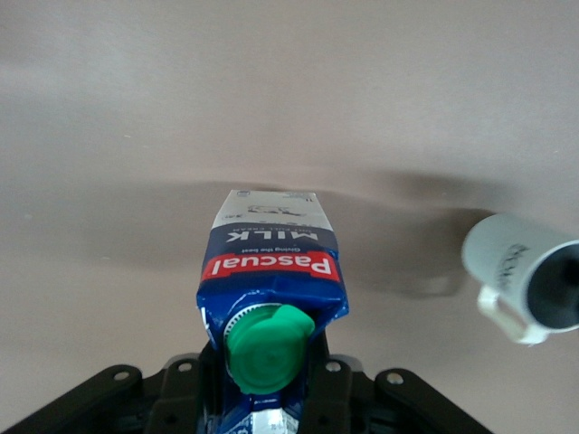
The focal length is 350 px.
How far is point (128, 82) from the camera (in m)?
0.32
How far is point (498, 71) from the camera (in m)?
0.34
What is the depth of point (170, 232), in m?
0.37
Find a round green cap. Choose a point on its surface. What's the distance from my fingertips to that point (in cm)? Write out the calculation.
Where the fingertips would meet: at (270, 353), depth ≈ 16.4 cm
Round green cap: at (266, 343), depth ≈ 12.9 cm
Forward = object depth - fingertip depth = 12.9 - 16.4 = -3.5 cm
Right of the fingertips ≈ 0.1 cm
Down from the fingertips ≈ -1.7 cm
Straight-line distance = sqrt(forward^2 + right^2 + down^2) = sqrt((-3.5)^2 + 0.1^2 + (-1.7)^2) = 3.9 cm
